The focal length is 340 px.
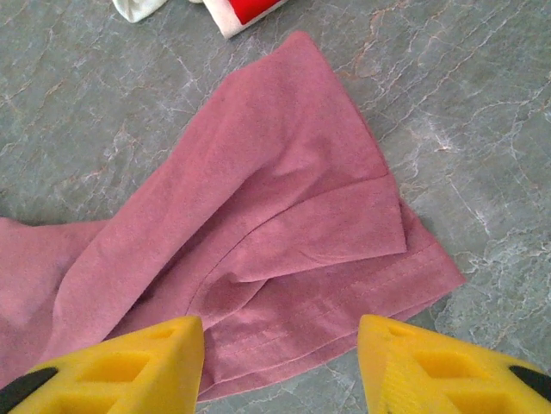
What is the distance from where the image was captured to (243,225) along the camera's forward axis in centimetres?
17.3

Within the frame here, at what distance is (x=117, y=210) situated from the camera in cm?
23.3

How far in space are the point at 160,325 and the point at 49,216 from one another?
0.744 ft

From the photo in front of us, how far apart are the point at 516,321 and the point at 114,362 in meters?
0.16

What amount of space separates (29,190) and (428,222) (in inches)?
11.44

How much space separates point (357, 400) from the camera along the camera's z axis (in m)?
0.17

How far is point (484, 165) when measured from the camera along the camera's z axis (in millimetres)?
160

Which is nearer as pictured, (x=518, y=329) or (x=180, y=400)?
(x=180, y=400)

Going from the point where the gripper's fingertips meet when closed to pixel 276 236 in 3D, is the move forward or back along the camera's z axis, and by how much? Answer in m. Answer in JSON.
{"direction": "forward", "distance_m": 0.078}

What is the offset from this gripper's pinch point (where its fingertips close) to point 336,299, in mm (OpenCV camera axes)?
(28, 13, 76)

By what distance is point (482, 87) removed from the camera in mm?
163

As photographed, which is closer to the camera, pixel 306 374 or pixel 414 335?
pixel 414 335

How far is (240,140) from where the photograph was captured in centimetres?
15.9

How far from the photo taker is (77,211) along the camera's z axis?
24.5 centimetres

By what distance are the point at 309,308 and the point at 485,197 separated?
101 mm

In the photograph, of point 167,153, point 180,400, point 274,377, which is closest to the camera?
point 180,400

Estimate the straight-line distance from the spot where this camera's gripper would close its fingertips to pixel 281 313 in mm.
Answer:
85

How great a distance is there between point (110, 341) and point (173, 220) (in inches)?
3.85

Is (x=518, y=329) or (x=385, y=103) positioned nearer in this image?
(x=518, y=329)

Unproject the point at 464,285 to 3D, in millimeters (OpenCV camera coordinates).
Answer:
(88, 38, 158)

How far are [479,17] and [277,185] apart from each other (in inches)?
5.14

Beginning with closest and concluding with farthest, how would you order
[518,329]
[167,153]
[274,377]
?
1. [518,329]
2. [274,377]
3. [167,153]

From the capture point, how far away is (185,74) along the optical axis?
0.22 meters

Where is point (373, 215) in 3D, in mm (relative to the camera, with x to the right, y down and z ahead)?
(46, 5, 163)

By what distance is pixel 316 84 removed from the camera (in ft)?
0.54

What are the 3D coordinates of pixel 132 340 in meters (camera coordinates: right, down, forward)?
(-0.033, 0.031, 0.075)

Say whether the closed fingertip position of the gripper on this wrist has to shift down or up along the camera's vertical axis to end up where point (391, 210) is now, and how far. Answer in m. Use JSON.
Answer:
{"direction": "up", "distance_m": 0.032}
